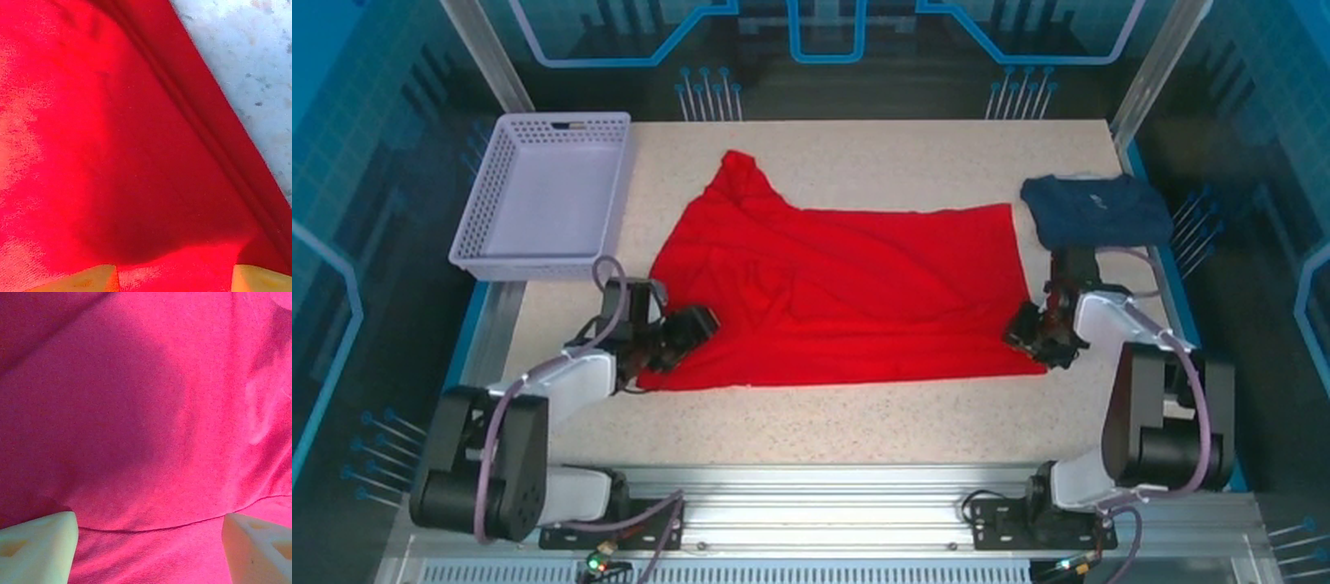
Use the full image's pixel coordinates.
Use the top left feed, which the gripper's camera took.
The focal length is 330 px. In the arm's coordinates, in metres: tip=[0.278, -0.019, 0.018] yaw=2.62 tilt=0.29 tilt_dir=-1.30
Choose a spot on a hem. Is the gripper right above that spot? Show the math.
Hem: pixel (216, 138)
Going straight down, the gripper lands at: (179, 268)
Offset right in the picture: about 0.010 m
Offset up in the picture: about 0.039 m
Picture right, in the arm's axes = (cos(yaw), sin(yaw)) = (cos(2.62), sin(2.62)) = (-0.867, 0.498)
Picture up, in the arm's axes = (-sin(yaw), cos(yaw)) = (-0.498, -0.867)
Move = offset right * picture right + offset up * picture up = 0.010 * (-0.867, 0.498) + 0.039 * (-0.498, -0.867) = (-0.028, -0.029) m
Goal = tip + move = (0.278, -0.019) + (-0.028, -0.029) = (0.250, -0.048) m
Length of the move = sqrt((-0.028)^2 + (-0.029)^2) = 0.040 m
Lined up (within 0.02 m)? 0.040 >= 0.02, so no
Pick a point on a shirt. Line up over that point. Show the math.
Shirt: pixel (25, 120)
Going straight down, the gripper lands at: (179, 268)
Offset right in the picture: about -0.046 m
Offset up in the picture: about 0.044 m
Picture right, in the arm's axes = (cos(yaw), sin(yaw)) = (cos(2.62), sin(2.62)) = (-0.867, 0.498)
Picture up, in the arm's axes = (-sin(yaw), cos(yaw)) = (-0.498, -0.867)
Move = offset right * picture right + offset up * picture up = -0.046 * (-0.867, 0.498) + 0.044 * (-0.498, -0.867) = (0.018, -0.061) m
Goal = tip + move = (0.278, -0.019) + (0.018, -0.061) = (0.296, -0.080) m
Length of the move = sqrt(0.018^2 + (-0.061)^2) = 0.064 m
Lined up before moving (within 0.02 m)? 0.064 >= 0.02, so no
